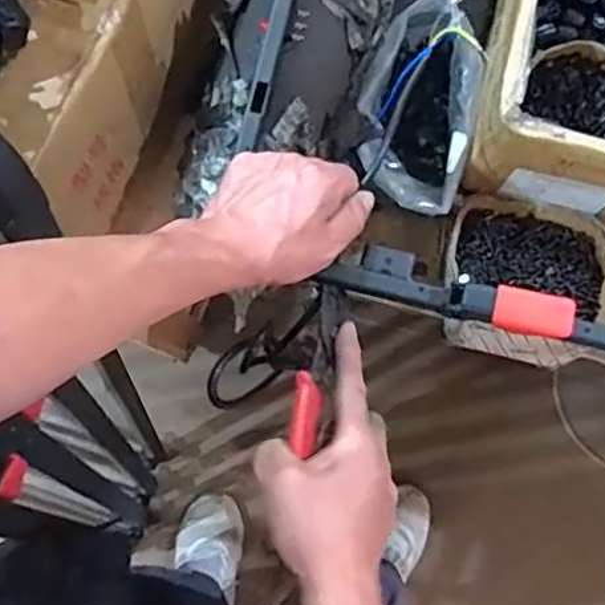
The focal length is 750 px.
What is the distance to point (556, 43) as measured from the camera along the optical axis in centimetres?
73.7

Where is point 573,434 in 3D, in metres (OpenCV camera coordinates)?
(0.509, 0.244, 1.411)

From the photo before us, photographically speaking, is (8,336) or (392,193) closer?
(8,336)

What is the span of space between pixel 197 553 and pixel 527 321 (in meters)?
0.978

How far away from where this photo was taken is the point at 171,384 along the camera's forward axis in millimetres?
1424

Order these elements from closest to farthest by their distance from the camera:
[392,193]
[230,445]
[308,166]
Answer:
[308,166] < [392,193] < [230,445]

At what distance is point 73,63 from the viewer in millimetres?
549

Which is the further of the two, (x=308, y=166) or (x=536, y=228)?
(x=536, y=228)

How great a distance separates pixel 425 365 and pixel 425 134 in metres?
0.702

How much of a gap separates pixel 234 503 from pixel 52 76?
1006 millimetres

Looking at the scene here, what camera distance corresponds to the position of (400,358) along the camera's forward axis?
4.698ft

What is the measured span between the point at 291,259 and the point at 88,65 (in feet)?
0.700

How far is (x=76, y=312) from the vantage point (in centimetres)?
40.6

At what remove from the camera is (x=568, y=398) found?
4.843 feet

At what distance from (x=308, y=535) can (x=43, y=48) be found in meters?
0.398

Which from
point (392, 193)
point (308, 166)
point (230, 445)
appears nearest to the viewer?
point (308, 166)

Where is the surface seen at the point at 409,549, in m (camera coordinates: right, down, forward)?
(0.184, 0.420, 1.312)

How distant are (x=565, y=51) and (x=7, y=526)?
67.8 centimetres

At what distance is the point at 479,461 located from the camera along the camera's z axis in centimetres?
141.2

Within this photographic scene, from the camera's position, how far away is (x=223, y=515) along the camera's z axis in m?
1.351

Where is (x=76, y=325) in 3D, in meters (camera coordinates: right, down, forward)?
(-0.122, 0.012, 0.408)

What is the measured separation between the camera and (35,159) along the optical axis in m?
0.540
